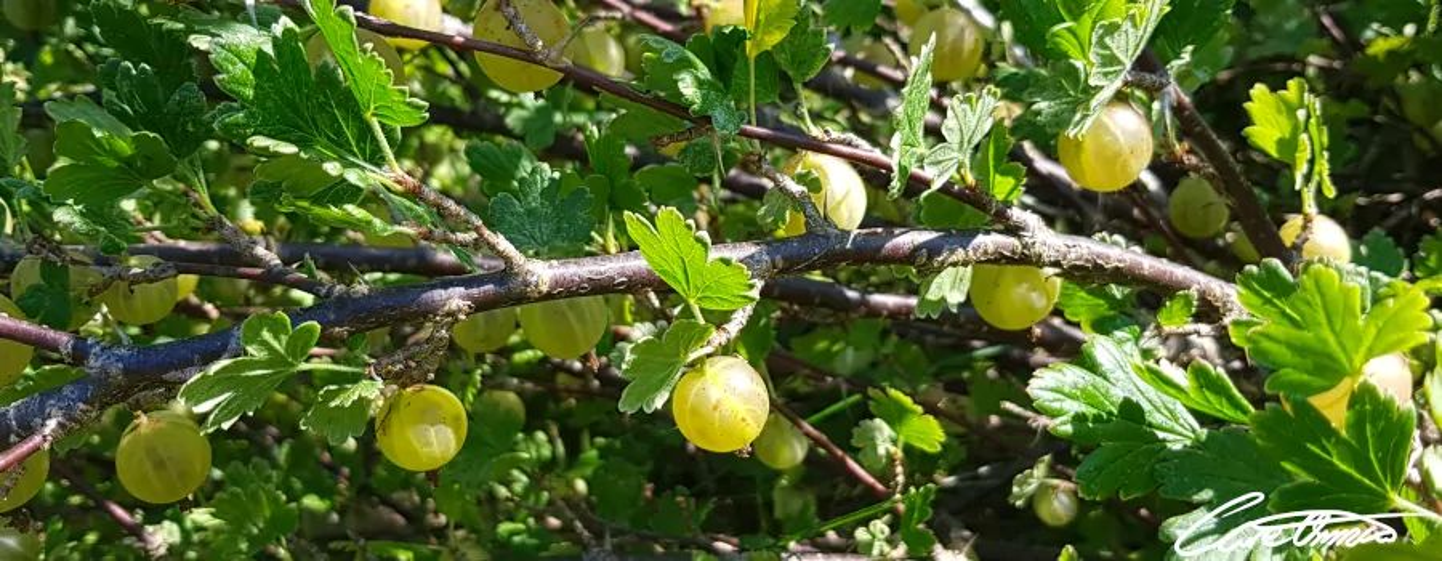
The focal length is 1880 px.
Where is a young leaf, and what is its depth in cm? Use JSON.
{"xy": [289, 100], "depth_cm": 27.1}
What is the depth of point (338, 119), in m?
0.28
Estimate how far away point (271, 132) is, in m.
0.27
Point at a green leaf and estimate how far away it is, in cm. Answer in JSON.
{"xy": [1112, 417], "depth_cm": 30.2}
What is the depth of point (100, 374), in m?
0.27
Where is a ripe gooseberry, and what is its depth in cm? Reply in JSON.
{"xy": [1375, 374], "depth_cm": 29.7}
